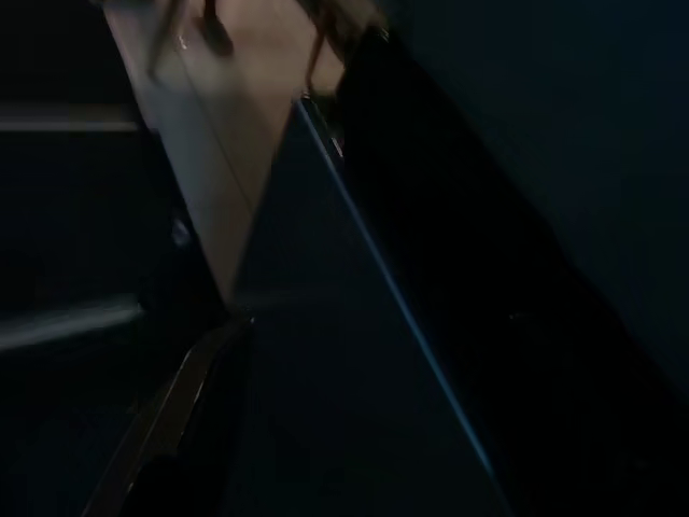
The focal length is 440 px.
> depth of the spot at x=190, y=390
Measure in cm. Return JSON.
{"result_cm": 7.7}
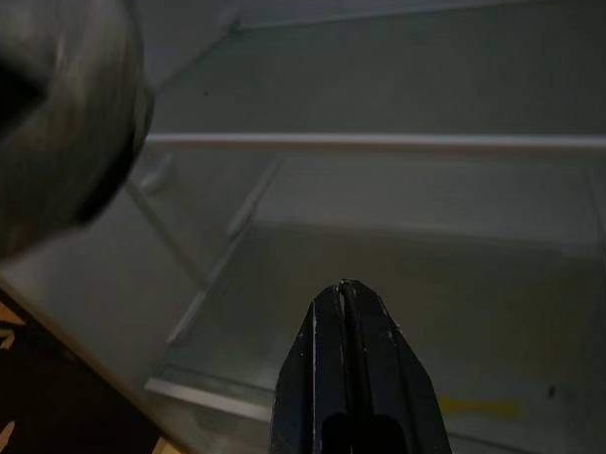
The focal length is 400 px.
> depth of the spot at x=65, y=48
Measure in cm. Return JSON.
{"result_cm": 11.0}
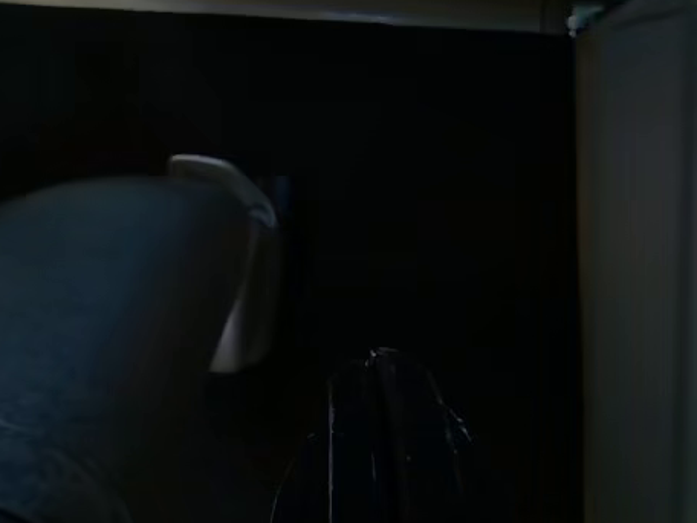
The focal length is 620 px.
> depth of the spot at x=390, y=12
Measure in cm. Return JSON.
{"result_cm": 60.9}
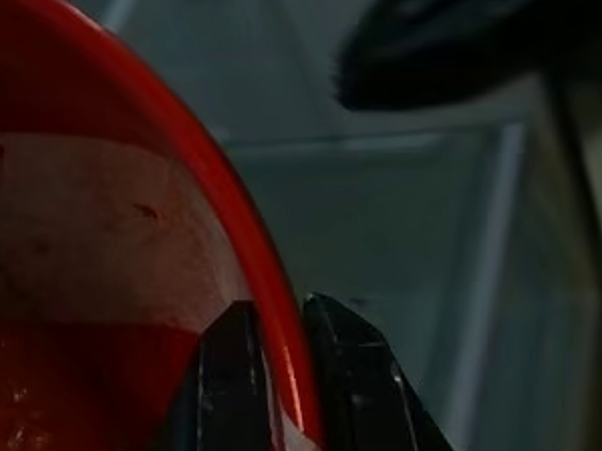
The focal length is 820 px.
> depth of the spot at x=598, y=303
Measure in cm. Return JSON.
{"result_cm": 66.9}
